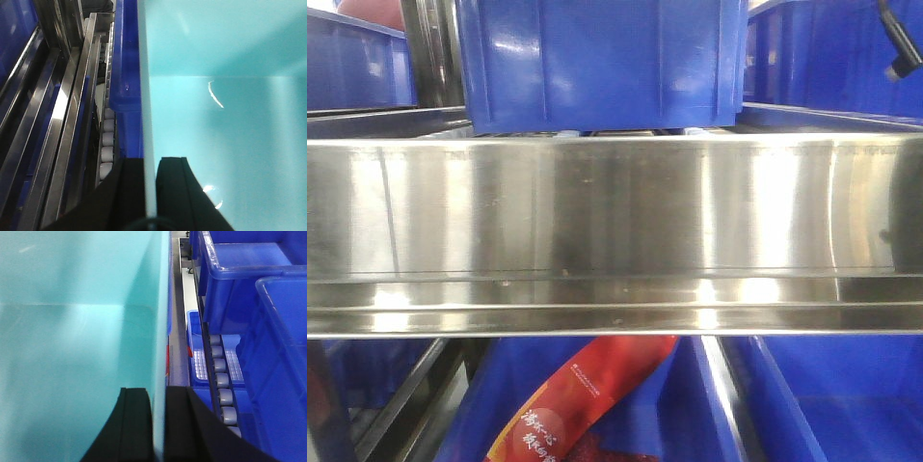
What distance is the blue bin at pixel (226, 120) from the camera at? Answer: 8.7 inches
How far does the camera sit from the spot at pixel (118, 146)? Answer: 19.5 inches
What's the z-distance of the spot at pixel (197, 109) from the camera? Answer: 9.1 inches
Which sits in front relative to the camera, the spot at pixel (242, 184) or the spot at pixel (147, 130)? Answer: the spot at pixel (147, 130)
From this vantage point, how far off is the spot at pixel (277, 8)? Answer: 8.4 inches
